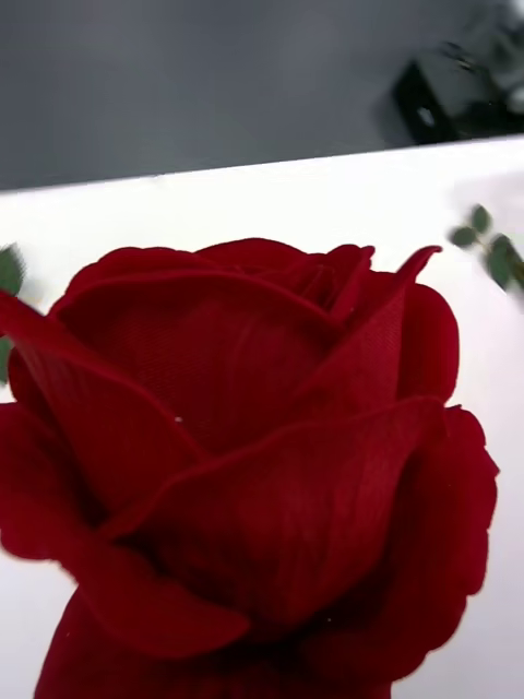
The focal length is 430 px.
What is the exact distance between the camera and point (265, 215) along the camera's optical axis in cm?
45.3

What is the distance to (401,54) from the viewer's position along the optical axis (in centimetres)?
230.2

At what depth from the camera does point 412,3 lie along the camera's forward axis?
8.491 feet

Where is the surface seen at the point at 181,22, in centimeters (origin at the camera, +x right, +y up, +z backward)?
(-32.6, 137.4, -177.3)

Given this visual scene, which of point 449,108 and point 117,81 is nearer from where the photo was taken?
point 117,81

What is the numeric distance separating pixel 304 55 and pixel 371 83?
364 millimetres

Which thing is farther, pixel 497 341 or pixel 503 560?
pixel 497 341

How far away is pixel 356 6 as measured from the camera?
7.670ft

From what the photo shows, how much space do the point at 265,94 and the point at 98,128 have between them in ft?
2.470

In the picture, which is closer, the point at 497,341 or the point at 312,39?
the point at 497,341

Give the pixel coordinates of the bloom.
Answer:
[241,459]

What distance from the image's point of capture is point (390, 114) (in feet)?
6.679

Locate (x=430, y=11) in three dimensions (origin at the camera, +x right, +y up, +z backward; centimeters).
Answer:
(106.1, 210.3, -262.8)

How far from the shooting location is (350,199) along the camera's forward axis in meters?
0.514

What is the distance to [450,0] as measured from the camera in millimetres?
2787

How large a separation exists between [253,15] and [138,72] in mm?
787

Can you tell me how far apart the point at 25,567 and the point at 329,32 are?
261.0 centimetres

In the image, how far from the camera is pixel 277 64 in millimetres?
1895
